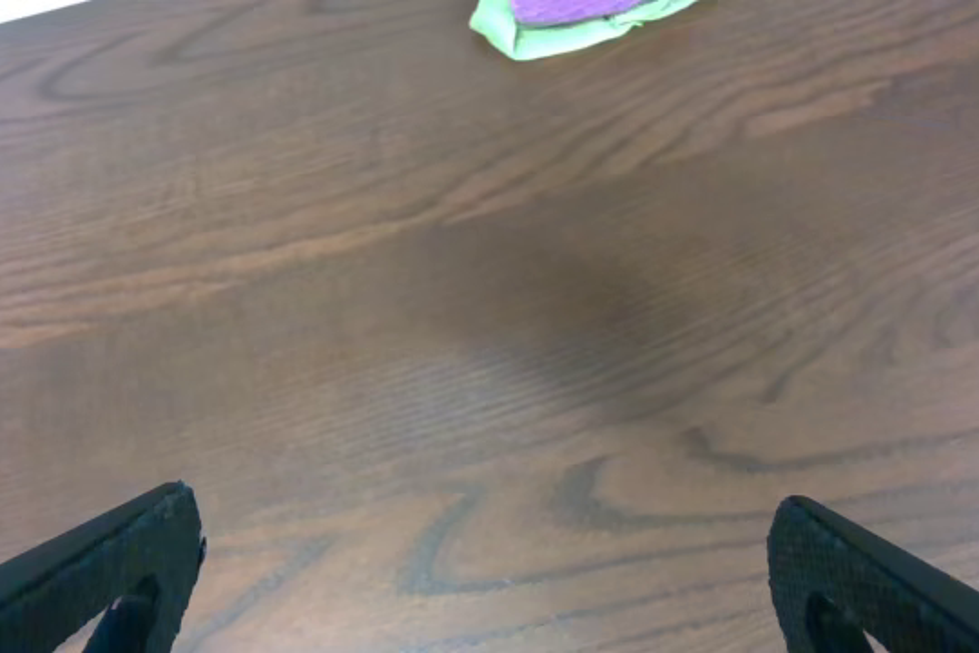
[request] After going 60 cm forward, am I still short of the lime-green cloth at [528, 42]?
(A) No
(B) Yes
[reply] A
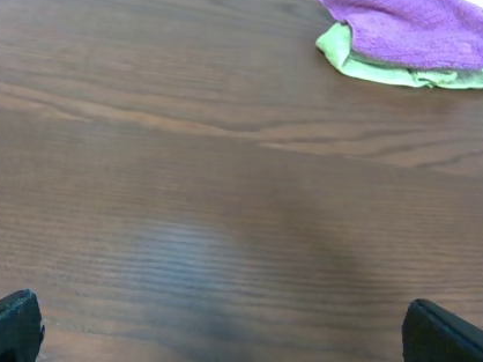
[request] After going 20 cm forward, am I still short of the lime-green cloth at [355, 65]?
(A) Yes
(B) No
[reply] A
